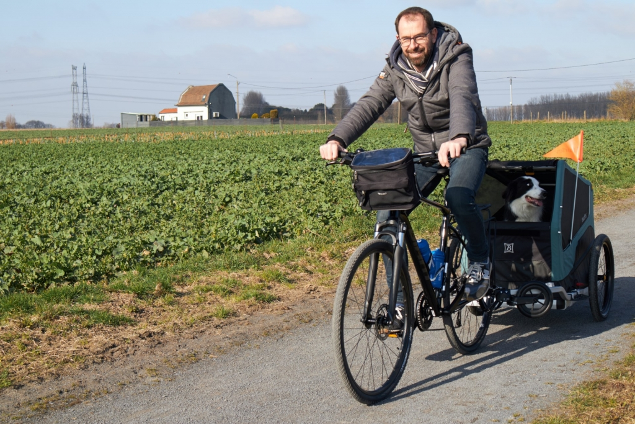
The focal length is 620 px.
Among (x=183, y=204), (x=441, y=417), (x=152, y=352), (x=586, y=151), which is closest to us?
(x=441, y=417)

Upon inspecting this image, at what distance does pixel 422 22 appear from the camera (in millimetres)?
3695

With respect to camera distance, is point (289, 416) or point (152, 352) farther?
point (152, 352)

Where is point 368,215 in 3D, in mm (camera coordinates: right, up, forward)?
(752, -46, 9117)

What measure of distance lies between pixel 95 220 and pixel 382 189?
7.09m

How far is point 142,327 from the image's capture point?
4.64 m

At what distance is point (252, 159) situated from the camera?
19.2m

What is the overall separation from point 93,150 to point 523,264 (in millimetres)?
33218

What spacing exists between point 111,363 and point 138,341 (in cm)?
38

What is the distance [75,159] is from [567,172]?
24542 mm

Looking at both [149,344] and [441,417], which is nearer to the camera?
[441,417]

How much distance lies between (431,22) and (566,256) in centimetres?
205

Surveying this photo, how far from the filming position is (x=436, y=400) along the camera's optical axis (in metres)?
3.42

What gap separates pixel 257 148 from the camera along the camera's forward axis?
32.2 meters

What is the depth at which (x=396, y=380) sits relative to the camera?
11.6ft

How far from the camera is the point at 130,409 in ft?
10.9

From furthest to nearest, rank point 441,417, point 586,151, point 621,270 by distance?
1. point 586,151
2. point 621,270
3. point 441,417

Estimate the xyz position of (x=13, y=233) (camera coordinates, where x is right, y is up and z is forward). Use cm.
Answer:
(-396, -28, 809)

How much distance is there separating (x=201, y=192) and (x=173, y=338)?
737 centimetres

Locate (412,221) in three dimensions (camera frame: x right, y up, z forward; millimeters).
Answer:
(1391, -137, 9125)

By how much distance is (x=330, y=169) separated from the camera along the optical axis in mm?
14492

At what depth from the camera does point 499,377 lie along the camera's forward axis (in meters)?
3.75

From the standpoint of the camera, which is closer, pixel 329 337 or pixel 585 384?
pixel 585 384
